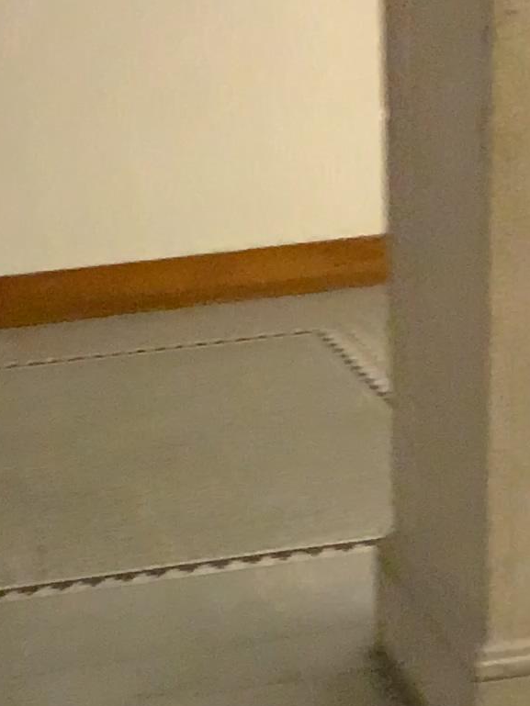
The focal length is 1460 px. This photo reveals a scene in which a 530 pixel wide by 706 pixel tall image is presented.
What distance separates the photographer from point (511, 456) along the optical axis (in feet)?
8.27

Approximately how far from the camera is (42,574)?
368 cm

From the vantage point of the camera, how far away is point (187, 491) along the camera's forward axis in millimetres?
4179

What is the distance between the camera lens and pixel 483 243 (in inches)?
95.2

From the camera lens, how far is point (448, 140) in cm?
248

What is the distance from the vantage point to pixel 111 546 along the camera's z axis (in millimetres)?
3820
